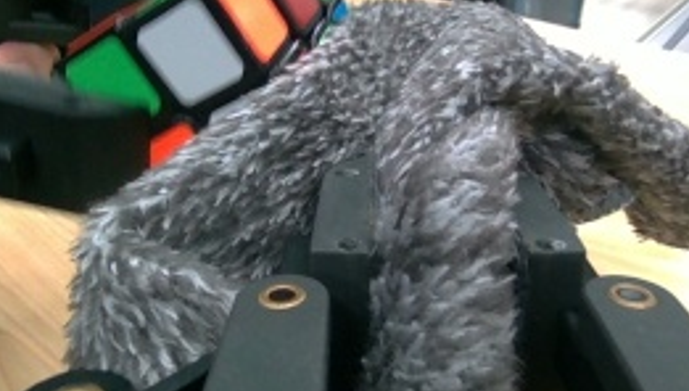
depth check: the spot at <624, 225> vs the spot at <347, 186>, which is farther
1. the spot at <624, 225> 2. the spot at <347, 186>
1
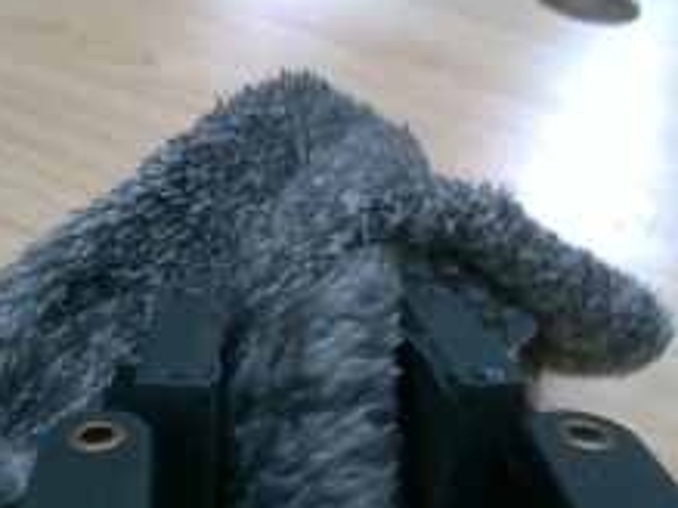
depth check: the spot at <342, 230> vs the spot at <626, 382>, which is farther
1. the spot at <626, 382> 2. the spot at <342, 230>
1
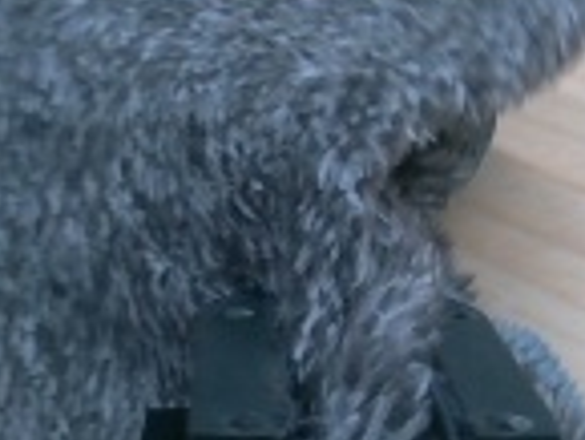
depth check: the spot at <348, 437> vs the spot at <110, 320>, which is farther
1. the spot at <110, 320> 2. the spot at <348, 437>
1
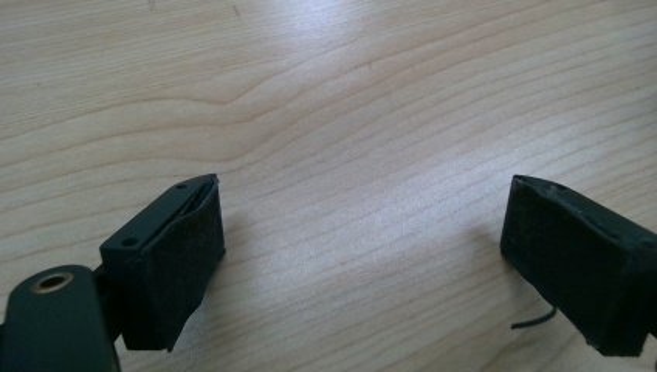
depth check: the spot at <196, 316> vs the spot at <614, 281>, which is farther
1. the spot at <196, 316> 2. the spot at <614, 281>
1
